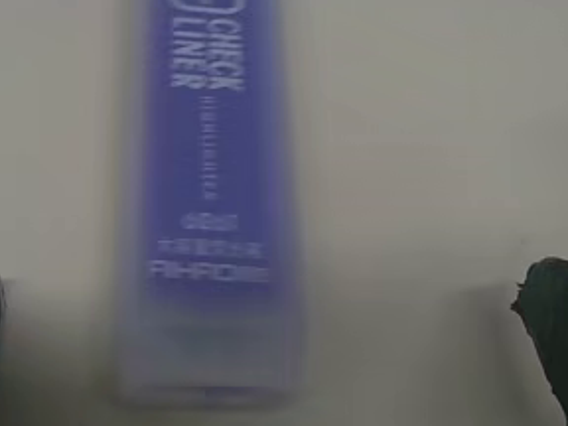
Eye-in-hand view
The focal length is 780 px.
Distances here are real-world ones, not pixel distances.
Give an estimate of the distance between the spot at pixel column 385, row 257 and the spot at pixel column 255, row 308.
I get 3.0 centimetres.

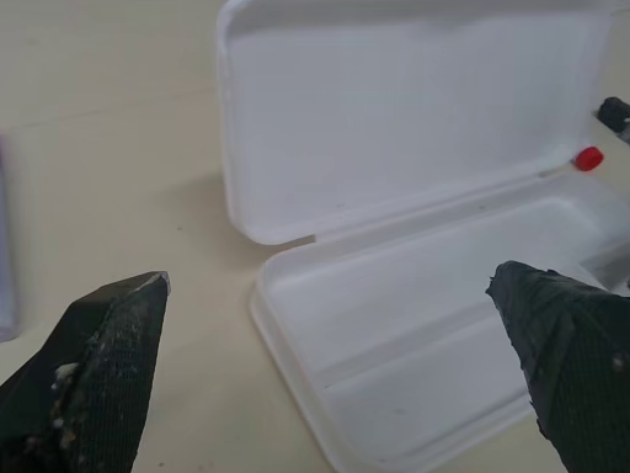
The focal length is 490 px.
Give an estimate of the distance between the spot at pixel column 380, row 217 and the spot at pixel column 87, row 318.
I get 16.1 centimetres.

